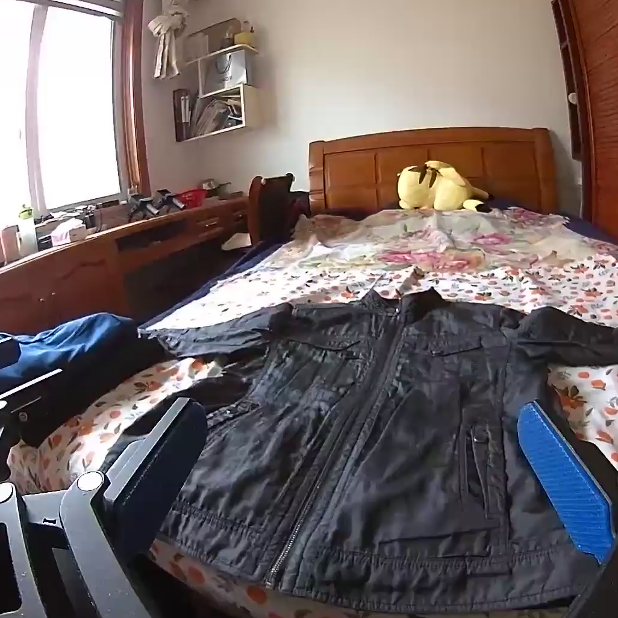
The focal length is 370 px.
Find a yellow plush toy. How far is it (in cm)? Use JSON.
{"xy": [433, 185], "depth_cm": 175.5}
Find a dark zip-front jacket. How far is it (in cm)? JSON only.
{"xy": [363, 470], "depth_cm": 31.7}
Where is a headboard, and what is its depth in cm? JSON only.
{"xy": [510, 163], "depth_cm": 181.5}
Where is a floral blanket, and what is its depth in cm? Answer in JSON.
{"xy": [557, 267], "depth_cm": 91.0}
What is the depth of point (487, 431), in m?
0.361
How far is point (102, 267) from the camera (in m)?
1.112
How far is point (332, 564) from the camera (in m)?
0.227
